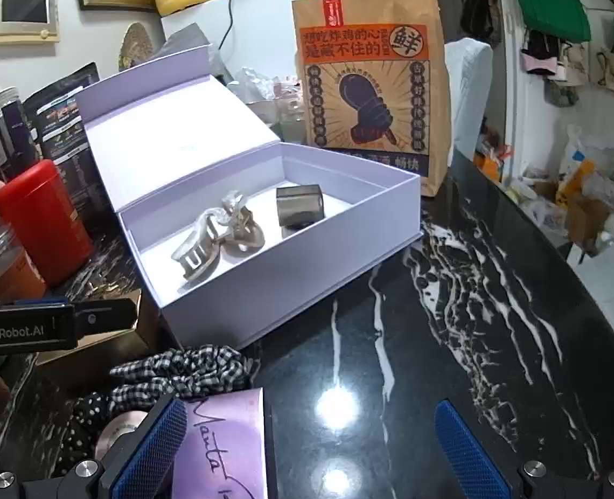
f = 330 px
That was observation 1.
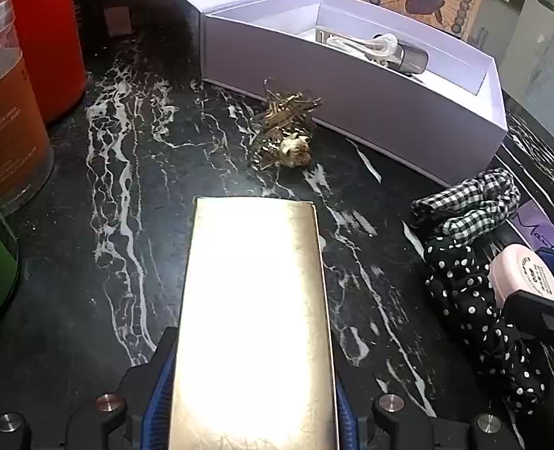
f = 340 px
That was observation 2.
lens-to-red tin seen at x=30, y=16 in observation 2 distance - 141 mm.
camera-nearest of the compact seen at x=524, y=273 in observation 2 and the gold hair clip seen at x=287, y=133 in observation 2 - The compact.
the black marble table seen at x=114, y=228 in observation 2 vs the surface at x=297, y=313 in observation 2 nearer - The surface at x=297, y=313 in observation 2.
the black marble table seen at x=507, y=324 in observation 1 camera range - 187 mm.
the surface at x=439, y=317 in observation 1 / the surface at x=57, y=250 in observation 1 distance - 424 mm.
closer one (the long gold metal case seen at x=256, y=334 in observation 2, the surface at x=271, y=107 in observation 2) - The long gold metal case seen at x=256, y=334 in observation 2.
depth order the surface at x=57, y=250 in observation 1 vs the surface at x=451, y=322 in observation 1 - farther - The surface at x=57, y=250 in observation 1.
